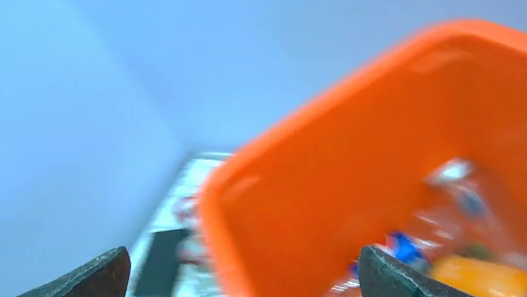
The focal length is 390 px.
The depth of the orange bin near (478, 91) is 361 millimeters.
Seen from the wrist camera, the orange bin near (478, 91) is offset from the fingertips by 212 millimeters to the right.
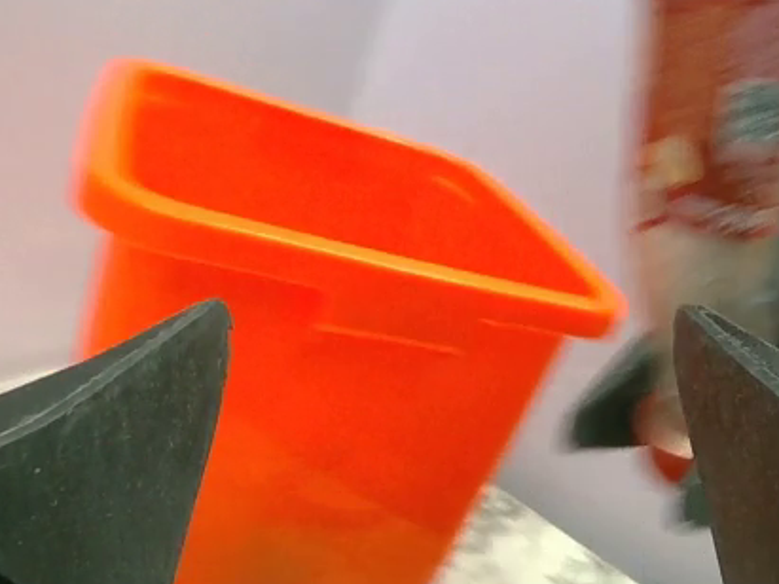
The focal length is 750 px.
The depth of the orange bin near (404, 302) is 364 millimeters.
Seen from the wrist camera, the orange bin near (404, 302) is offset from the fingertips by 32 millimeters to the left.
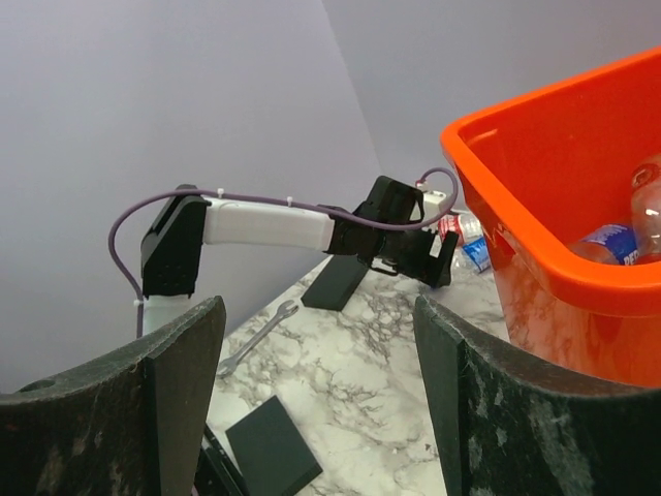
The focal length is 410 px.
The depth of the orange bin near (544, 160) is 432 millimeters.
Seen from the wrist camera, the red-capped bottle near (646, 180) is offset from the fingertips by 315 millimeters to the right.
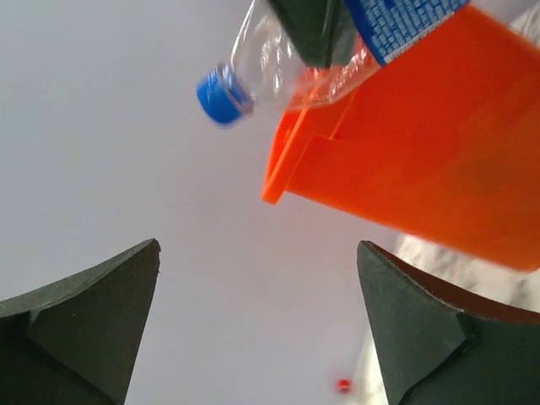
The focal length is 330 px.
The depth of the orange bin near (428, 152) is 362 millimeters.
Seen from the wrist camera, the orange bin near (428, 152) is offset from the fingertips by 178 millimeters to the right.
